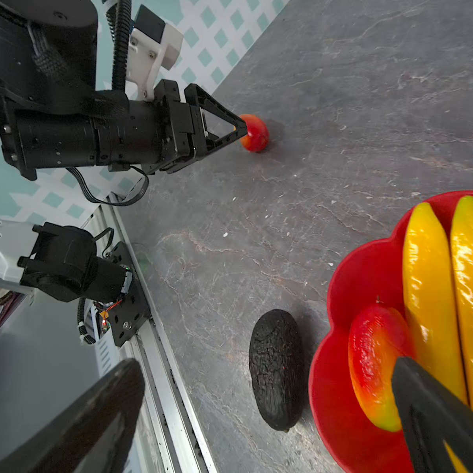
- Suppose a camera move to centre the red bowl near [374, 447] is too large. Which side of centre will the red bowl near [374, 447] end up on, right or left?
- Left.
- If something struck the red bowl near [374, 447] on its left as seen in the photo, would the red bowl near [374, 447] move toward the middle or the edge of the frame?
- The edge.
